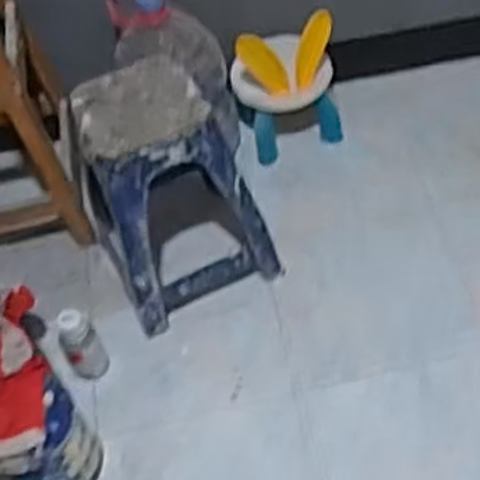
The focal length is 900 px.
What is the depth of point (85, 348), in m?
1.74
